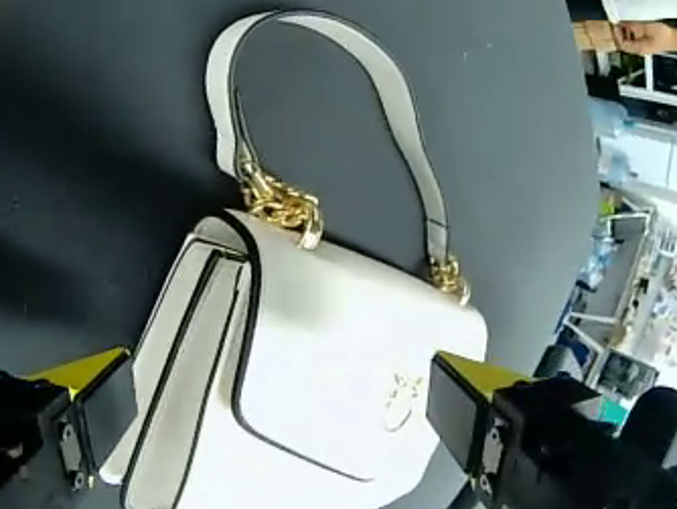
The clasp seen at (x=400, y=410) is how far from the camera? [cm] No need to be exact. About 19 centimetres
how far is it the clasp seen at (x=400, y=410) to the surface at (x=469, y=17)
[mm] About 230 millimetres
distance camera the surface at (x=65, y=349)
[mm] About 130 millimetres
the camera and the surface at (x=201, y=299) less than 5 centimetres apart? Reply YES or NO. NO
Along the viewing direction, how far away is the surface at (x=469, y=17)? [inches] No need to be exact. About 9 inches
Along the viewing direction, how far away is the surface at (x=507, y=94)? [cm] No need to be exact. About 29 centimetres
